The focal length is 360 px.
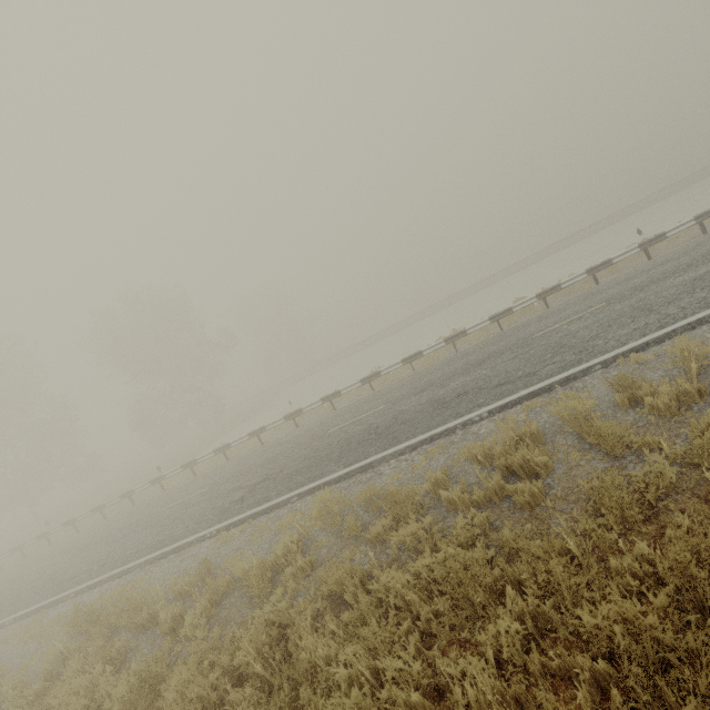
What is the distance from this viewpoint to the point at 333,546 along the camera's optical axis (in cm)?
609

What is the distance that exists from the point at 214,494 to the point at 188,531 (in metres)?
2.09

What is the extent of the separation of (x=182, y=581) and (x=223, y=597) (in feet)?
4.09

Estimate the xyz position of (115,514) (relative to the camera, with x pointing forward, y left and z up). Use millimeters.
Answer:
(19016, 12806, -8527)

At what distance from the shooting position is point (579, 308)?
37.7ft

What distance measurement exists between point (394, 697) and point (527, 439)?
394 cm

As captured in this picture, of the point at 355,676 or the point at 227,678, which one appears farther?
the point at 227,678

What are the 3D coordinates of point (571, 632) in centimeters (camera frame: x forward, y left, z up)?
(323, -197, -253)

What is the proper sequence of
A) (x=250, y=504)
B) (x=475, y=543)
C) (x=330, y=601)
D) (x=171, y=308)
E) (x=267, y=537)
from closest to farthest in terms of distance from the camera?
(x=475, y=543)
(x=330, y=601)
(x=267, y=537)
(x=250, y=504)
(x=171, y=308)

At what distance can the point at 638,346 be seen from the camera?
7.25 m

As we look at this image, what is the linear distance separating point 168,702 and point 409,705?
3172 millimetres

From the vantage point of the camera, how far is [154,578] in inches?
336

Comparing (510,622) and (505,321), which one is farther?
(505,321)

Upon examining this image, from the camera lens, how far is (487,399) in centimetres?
834

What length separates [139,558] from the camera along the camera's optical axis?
392 inches

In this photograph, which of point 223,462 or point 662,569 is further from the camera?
point 223,462

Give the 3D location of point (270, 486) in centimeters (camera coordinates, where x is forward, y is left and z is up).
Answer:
(1010, 241, -374)

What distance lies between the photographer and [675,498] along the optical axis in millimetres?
3926

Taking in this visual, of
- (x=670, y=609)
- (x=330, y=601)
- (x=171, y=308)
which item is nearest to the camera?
(x=670, y=609)
